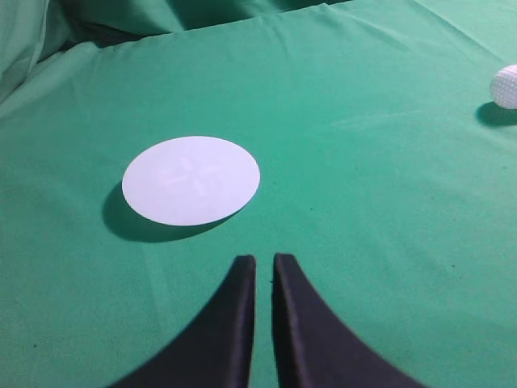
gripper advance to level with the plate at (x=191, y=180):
22.0 centimeters
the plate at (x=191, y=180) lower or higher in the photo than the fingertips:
higher
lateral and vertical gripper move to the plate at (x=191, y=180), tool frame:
left by 6.2 centimeters, down by 5.1 centimeters
